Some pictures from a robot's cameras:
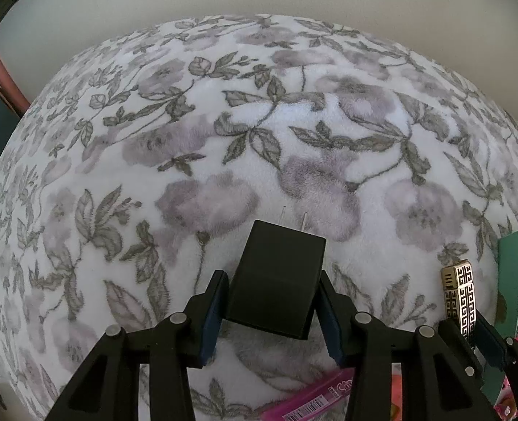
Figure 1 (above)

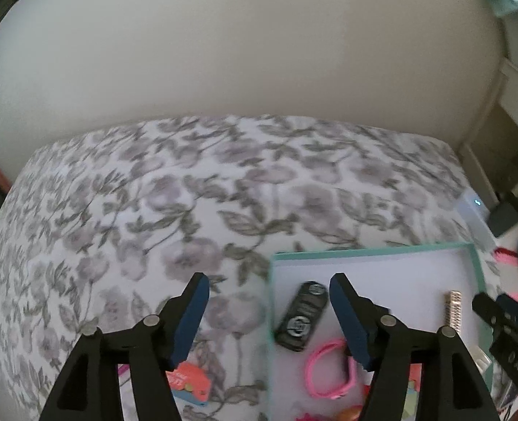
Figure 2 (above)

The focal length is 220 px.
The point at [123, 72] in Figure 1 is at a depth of 22.6 centimetres.
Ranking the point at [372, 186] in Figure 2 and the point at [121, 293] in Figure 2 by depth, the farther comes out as the point at [372, 186] in Figure 2.
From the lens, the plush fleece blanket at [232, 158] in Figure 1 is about 15.1 centimetres away.
